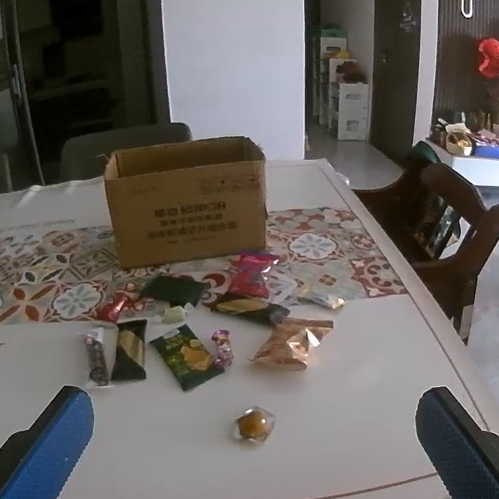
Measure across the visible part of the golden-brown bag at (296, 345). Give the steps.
Actual size ≈ 4.9 cm
Opposite edges: (273, 329), (309, 354)
Size in pixels = √((309 - 273)² + (354 - 329)²) = 44 px
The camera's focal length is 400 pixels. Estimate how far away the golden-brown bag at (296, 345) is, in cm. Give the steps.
Distance from the camera = focal length · actual size / size in pixels = 400 · 4.9 / 44 = 44.5 cm
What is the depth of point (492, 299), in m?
1.592
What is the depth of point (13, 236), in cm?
71.1
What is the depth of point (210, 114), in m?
1.607
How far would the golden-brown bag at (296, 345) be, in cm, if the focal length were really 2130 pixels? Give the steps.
Distance from the camera = focal length · actual size / size in pixels = 2130 · 4.9 / 44 = 237.2 cm
